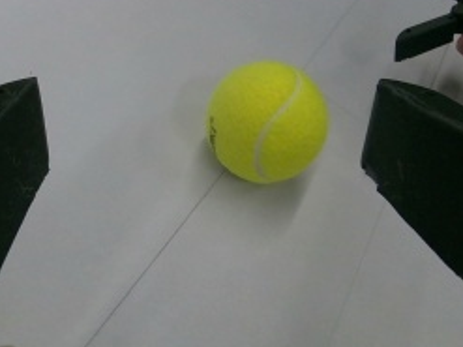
- Is the tennis ball at (267, 109)'s width under 10 centimetres?
A: Yes
B: No
- A
